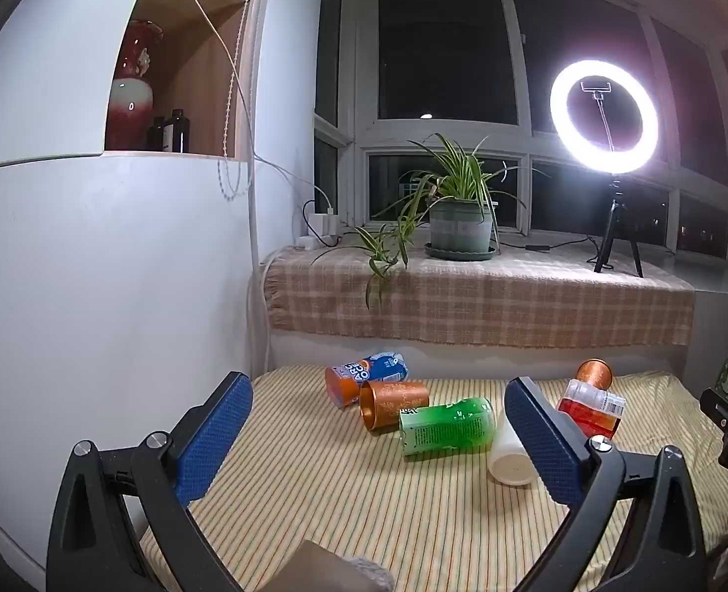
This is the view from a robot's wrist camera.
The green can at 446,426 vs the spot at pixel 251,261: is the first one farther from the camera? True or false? False
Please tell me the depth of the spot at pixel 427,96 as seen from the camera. Estimated at 103.1 centimetres.
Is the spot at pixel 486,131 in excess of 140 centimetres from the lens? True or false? False
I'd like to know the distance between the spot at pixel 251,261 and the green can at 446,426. Close to 44.1 centimetres.
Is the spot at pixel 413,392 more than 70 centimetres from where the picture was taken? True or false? False
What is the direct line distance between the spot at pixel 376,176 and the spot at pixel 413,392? My estimate is 101.5 centimetres.
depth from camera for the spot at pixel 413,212 Estimated at 46.8 centimetres.
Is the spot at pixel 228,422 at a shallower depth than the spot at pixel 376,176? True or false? True
